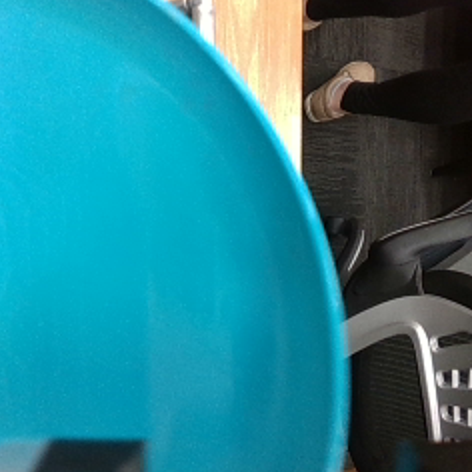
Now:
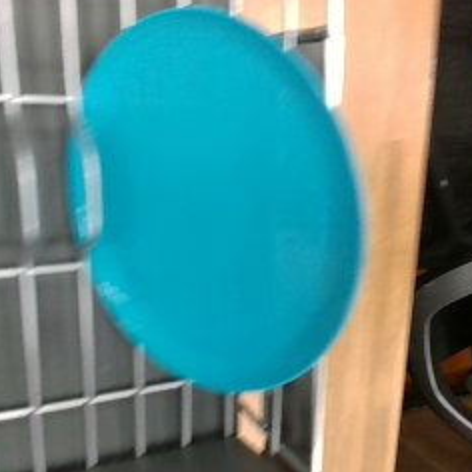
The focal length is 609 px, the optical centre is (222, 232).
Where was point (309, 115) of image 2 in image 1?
[185, 108]
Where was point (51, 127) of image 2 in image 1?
out of view
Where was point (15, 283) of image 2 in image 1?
out of view
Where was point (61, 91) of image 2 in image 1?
out of view
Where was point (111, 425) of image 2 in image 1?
out of view
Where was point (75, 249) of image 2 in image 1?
out of view
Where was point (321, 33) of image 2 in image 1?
[179, 5]
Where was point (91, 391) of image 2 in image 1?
out of view
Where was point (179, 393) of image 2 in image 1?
out of view
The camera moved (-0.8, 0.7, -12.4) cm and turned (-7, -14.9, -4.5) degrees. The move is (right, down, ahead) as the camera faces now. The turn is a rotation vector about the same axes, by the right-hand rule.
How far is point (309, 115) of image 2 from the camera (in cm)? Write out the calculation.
Match in image 1: (185, 108)
Lens distortion: small
Without the rotation = (185, 108) rotated by (7, 14.9, 4.5) degrees = (360, 28)
Disparity in y = 28 − 115 = -87 px
Pixels from centre = 28 − 232 = -204 px
Depth = (focal length × move down − pixels from centre × move ahead) ÷ disparity = (609 × 0.7 − (-204) × (-12.4)) ÷ (-87) = (426.3 − 2529.6) ÷ (-87) = -2103.3 ÷ (-87) = 24.2 cm
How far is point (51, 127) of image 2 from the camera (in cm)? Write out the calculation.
Match in image 1: out of view, so can't triangulate
Estimated depth ≈ 33.3 cm
